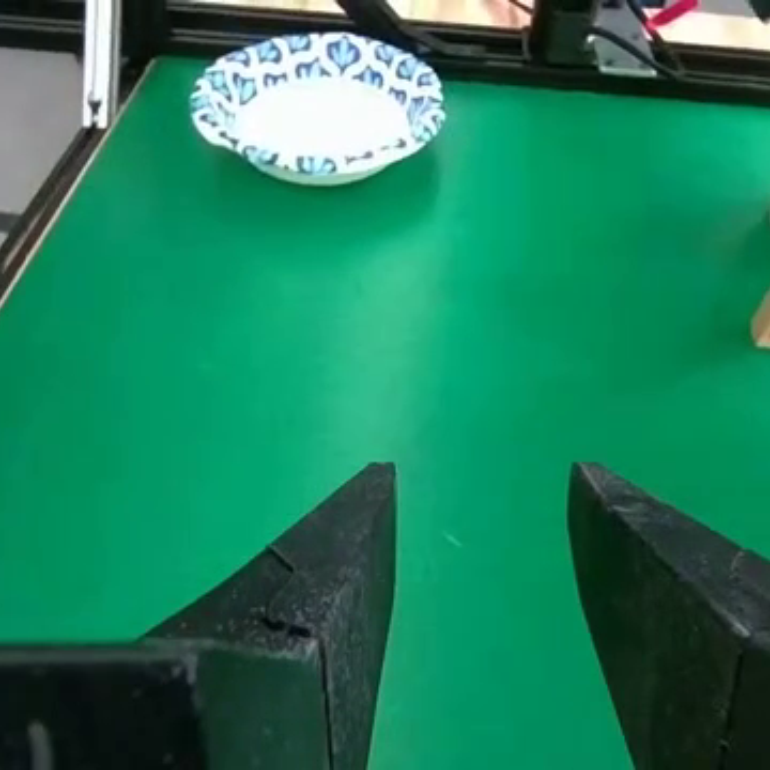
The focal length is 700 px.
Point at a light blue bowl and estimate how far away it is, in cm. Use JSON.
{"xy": [319, 103], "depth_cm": 56.6}
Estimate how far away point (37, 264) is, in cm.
44.0
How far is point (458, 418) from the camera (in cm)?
38.3
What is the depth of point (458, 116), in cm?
58.0
